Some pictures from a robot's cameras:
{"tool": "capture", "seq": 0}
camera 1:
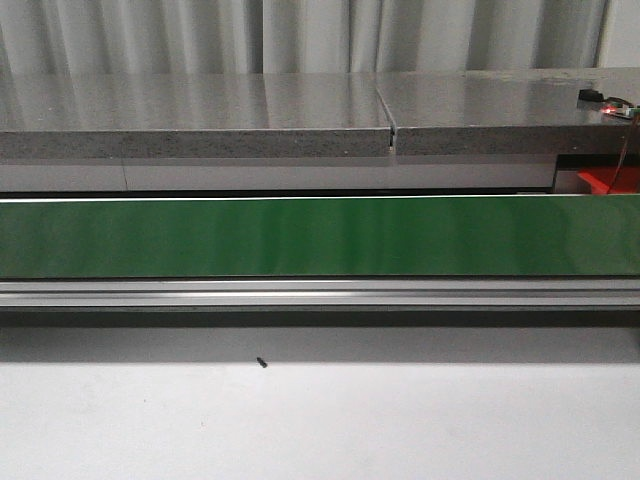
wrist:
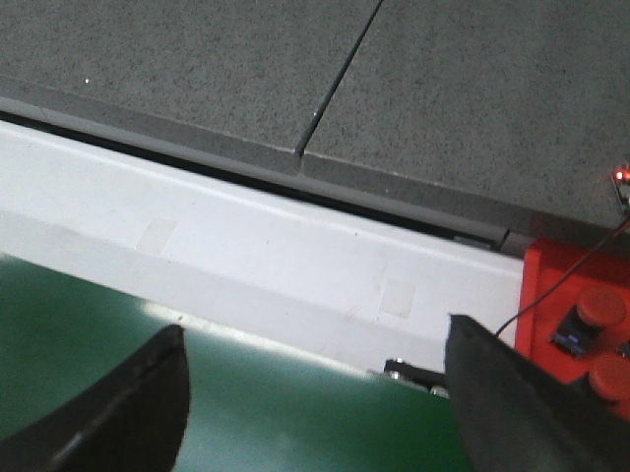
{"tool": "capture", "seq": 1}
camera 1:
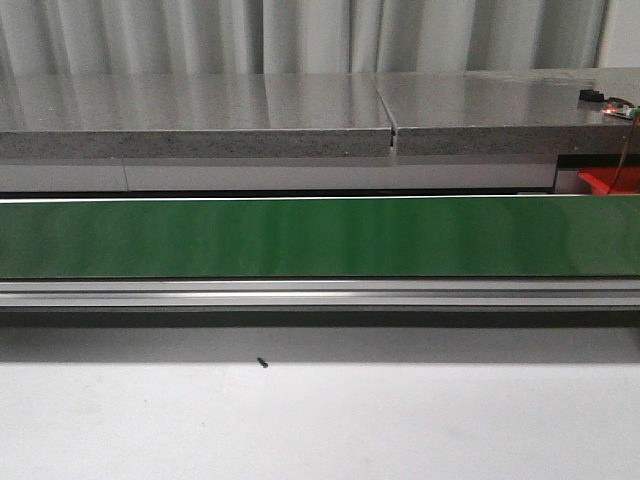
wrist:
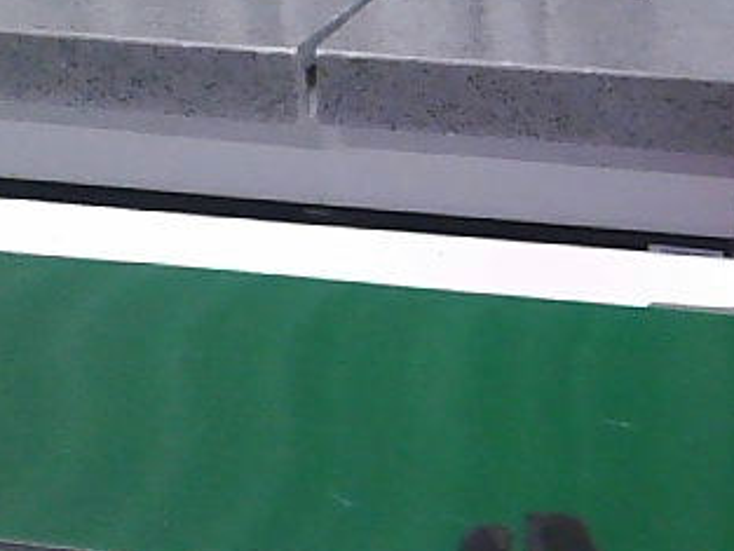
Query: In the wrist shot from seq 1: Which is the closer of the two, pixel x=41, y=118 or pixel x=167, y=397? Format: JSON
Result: {"result": "pixel x=167, y=397"}
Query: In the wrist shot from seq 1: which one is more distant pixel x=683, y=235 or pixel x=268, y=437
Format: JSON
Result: {"result": "pixel x=683, y=235"}
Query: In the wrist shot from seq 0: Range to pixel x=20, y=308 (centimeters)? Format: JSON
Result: {"result_cm": 42}
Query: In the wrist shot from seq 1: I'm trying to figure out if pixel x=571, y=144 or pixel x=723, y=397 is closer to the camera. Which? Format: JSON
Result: {"result": "pixel x=723, y=397"}
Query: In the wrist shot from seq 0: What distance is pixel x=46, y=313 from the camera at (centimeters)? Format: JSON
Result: {"result_cm": 42}
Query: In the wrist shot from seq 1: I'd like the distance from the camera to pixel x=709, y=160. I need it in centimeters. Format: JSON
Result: {"result_cm": 55}
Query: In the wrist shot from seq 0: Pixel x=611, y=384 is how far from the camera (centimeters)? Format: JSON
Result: {"result_cm": 36}
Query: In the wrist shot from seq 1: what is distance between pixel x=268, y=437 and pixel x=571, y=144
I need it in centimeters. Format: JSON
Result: {"result_cm": 29}
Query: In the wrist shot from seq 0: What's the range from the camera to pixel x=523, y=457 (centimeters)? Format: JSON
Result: {"result_cm": 8}
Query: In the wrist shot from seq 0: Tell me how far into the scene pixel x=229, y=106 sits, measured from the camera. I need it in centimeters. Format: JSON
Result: {"result_cm": 53}
